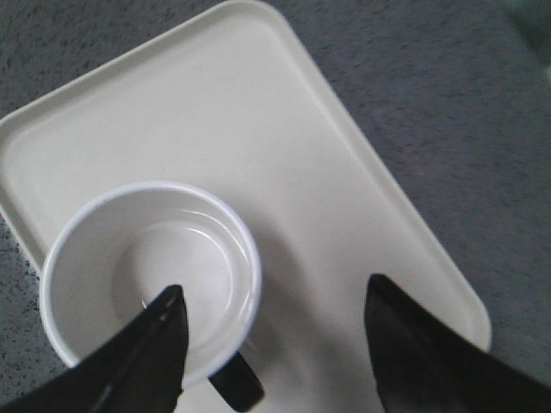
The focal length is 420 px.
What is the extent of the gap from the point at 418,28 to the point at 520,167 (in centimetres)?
12.8

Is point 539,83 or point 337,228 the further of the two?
point 539,83

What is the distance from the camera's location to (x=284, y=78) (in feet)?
0.99

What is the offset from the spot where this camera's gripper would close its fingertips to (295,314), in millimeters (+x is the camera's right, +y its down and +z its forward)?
(10, 43, 153)

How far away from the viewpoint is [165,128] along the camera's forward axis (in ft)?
0.94

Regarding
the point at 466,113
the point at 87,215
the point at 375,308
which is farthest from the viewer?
the point at 466,113

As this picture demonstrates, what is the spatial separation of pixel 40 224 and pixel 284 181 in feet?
0.51

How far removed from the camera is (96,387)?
0.227 ft

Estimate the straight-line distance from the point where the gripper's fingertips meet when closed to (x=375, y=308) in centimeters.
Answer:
2.9

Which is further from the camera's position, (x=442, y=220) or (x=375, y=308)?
(x=442, y=220)

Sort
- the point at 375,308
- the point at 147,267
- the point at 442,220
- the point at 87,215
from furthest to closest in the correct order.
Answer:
the point at 442,220 → the point at 147,267 → the point at 87,215 → the point at 375,308

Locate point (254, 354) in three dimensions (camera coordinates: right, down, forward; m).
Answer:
(-0.015, 0.097, 0.263)

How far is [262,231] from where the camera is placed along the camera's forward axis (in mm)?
278

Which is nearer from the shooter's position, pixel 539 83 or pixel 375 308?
pixel 375 308

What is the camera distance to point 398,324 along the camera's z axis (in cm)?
8.8

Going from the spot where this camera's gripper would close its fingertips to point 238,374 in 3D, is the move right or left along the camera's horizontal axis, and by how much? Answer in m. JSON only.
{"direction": "left", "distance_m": 0.021}

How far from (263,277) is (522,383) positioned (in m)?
0.21

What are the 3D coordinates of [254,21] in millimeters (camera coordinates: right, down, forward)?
(-17, -128, 307)

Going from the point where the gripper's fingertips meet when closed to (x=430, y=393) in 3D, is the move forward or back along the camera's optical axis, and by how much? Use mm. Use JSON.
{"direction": "back", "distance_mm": 48}

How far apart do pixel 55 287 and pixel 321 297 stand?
0.15 meters

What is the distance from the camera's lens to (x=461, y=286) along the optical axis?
0.922ft

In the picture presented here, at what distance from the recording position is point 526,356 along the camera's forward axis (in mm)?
284

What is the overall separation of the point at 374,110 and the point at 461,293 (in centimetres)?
14.0

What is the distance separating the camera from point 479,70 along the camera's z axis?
1.064 feet

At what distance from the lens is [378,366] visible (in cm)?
9.8

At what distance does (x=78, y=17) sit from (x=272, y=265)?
0.711ft

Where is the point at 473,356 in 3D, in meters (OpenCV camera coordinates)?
(0.035, 0.028, 0.076)
